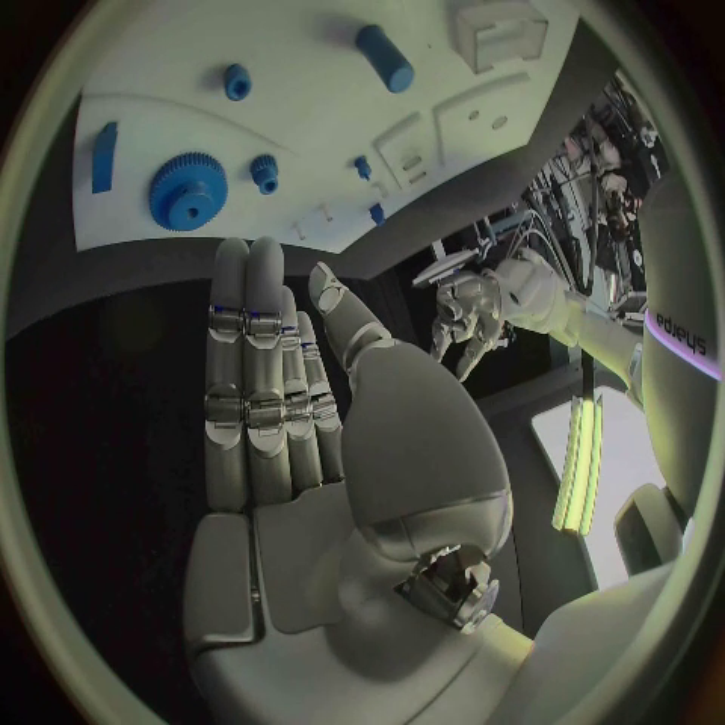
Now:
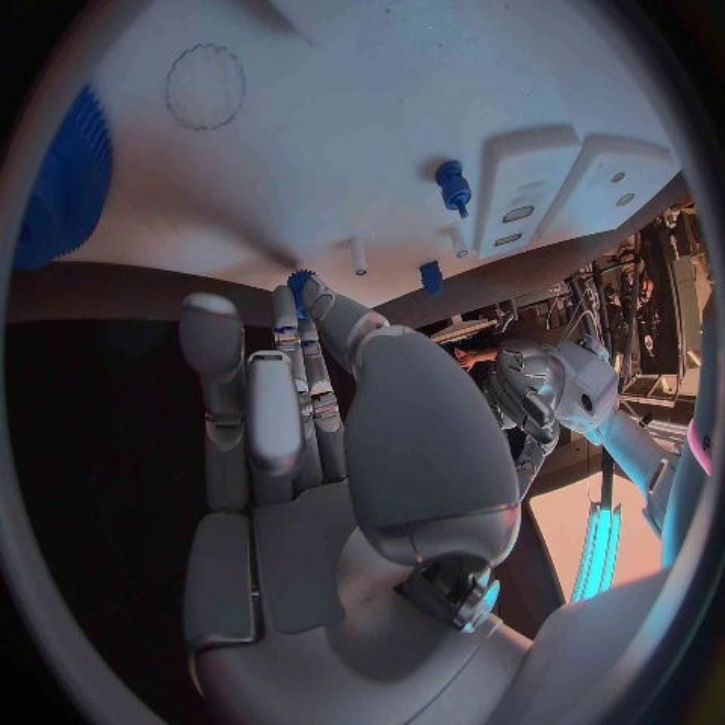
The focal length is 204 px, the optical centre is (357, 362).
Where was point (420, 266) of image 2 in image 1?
[369, 208]
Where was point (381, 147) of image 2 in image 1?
[325, 165]
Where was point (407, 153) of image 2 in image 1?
[337, 163]
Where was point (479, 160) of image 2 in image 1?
[374, 150]
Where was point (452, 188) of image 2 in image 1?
[361, 169]
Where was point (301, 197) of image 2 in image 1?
[296, 192]
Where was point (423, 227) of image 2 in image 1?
[359, 187]
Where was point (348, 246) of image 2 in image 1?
[321, 209]
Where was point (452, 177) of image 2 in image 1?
[361, 164]
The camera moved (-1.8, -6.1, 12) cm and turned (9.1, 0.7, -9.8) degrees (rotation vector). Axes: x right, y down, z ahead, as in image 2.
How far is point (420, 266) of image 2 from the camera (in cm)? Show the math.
In image 1: (369, 208)
Lens distortion: too large to triangulate
Estimated depth ≈ 18.1 cm
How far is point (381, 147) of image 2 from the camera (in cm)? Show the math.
In image 1: (325, 165)
Lens distortion: small
With the camera's turn undone = (325, 165) rotated by (-9.1, -0.7, 9.8) degrees = (354, 217)
Shift in y = 217 − 147 = 70 px
Pixels from centre = 217 − 362 = -145 px
Depth = (focal length × move down − pixels from centre × move ahead) / shift = (204 × (-6.1) − (-145) × 12) / 70 = (-1244.4 − (-1740)) / 70 = 495.6 / 70 = 7.1 cm
